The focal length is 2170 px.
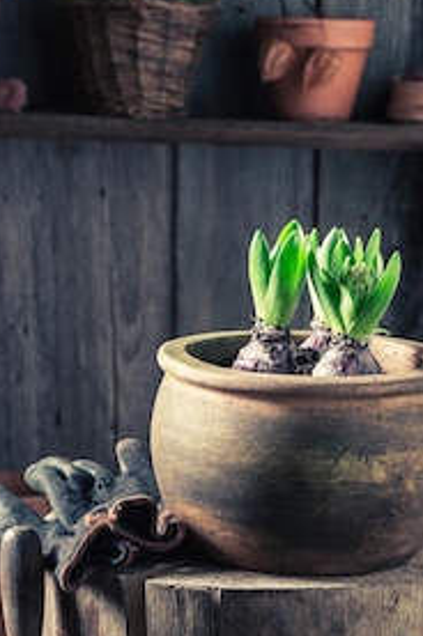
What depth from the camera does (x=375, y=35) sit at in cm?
350

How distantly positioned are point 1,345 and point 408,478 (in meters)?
1.35

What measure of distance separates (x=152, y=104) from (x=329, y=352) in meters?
0.96

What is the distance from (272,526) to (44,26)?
1.39 meters

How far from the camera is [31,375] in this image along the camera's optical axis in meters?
3.62

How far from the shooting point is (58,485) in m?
2.65

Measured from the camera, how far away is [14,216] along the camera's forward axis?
3593 millimetres

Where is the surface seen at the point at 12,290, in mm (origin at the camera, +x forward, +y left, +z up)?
(3604, 331, 46)

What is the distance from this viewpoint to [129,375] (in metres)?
3.60

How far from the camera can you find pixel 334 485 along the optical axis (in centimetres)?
237

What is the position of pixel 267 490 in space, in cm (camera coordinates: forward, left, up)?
(239, -6, -19)

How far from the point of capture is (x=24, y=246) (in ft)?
11.8

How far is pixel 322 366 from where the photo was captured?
2.46m

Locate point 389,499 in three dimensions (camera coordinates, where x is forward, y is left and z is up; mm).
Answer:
(2394, -196, -200)

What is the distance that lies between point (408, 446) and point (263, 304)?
0.80 ft

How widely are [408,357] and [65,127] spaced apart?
997 mm

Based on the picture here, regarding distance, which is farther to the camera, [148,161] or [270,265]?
[148,161]

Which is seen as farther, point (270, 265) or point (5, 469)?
point (5, 469)

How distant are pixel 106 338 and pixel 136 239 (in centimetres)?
17

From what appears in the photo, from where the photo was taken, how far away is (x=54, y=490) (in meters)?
2.64

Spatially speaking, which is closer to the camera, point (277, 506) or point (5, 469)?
point (277, 506)
